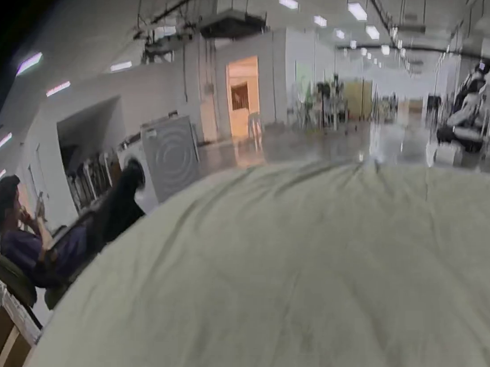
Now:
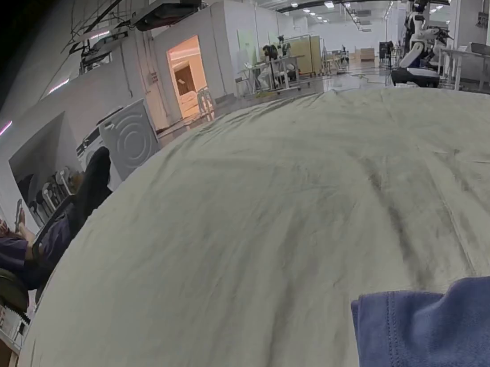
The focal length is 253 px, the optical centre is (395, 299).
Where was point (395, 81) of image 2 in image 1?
[439, 139]
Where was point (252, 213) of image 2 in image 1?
out of view
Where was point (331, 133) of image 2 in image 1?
[359, 267]
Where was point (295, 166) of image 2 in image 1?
[305, 340]
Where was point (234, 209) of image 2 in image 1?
out of view
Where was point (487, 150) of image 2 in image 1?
out of view
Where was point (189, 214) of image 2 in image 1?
out of view
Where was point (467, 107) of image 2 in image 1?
out of view
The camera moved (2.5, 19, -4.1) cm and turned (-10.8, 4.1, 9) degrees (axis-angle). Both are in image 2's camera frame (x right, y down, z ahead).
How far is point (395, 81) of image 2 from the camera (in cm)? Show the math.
Match in image 1: (439, 139)
Lens distortion: too large to triangulate
Depth ≈ 279.2 cm
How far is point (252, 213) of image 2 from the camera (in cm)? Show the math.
Match in image 1: out of view, so can't triangulate
Depth ≈ 23.4 cm
